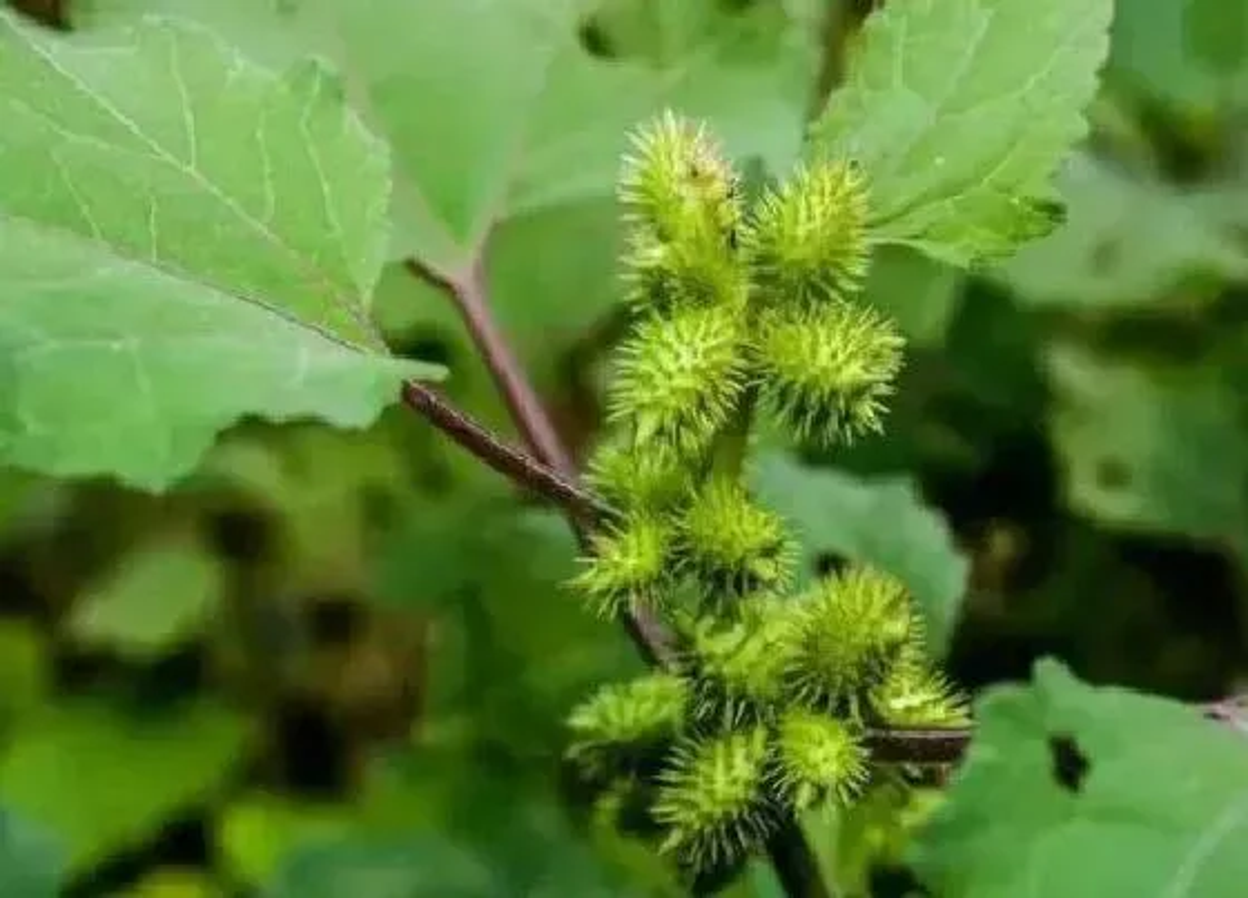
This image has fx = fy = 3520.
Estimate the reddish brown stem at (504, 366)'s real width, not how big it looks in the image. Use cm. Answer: For the reddish brown stem at (504, 366), the width is 0.3 centimetres.
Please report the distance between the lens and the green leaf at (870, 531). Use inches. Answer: The distance from the camera to the green leaf at (870, 531) is 19.7 inches.
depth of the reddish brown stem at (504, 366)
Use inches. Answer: From the viewpoint of this photo, the reddish brown stem at (504, 366) is 17.2 inches away.
